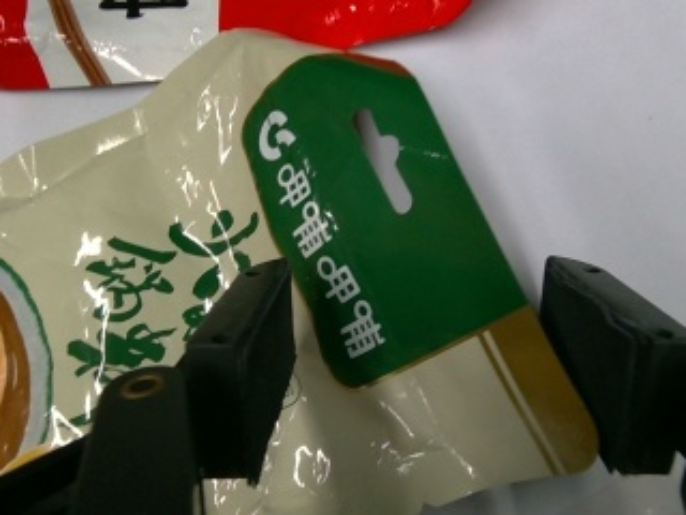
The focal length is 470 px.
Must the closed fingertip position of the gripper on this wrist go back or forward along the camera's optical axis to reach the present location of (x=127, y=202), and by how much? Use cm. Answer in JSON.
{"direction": "forward", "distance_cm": 2.1}

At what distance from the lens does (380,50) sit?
0.134 m

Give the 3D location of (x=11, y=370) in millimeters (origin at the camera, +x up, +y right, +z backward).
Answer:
(-27, -78, -116)

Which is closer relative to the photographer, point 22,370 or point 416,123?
point 416,123

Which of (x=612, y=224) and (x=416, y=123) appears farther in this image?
(x=612, y=224)

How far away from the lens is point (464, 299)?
0.260 feet

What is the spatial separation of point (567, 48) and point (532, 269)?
62 millimetres

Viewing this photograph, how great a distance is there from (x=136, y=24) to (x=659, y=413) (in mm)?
170

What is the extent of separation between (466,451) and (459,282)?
3.2 cm

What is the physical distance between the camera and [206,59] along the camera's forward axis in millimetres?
133

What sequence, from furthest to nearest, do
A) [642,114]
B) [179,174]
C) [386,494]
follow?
[179,174] → [642,114] → [386,494]

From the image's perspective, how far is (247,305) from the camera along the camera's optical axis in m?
0.076

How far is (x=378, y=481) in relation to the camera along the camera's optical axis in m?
0.093

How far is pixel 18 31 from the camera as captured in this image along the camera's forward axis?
0.496ft

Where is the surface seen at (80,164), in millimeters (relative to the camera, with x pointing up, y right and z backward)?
(28, -77, -143)

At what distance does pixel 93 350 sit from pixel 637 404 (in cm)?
11.4

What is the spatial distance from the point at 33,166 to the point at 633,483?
0.178m

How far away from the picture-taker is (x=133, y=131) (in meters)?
0.145

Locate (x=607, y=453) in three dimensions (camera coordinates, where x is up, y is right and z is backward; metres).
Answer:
(-0.030, 0.040, -0.068)

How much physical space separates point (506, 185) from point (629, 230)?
31 millimetres

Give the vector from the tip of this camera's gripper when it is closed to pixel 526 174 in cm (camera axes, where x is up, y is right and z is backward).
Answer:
(2.8, 2.9, -0.4)

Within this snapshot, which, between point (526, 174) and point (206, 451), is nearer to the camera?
point (206, 451)

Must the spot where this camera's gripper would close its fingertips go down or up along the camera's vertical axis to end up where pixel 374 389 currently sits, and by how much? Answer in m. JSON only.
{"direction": "down", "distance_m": 0.020}

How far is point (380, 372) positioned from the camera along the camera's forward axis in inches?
3.71

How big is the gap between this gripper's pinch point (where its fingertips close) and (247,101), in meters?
0.062

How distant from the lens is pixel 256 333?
2.77 inches

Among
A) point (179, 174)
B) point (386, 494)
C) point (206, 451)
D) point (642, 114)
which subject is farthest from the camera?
point (179, 174)
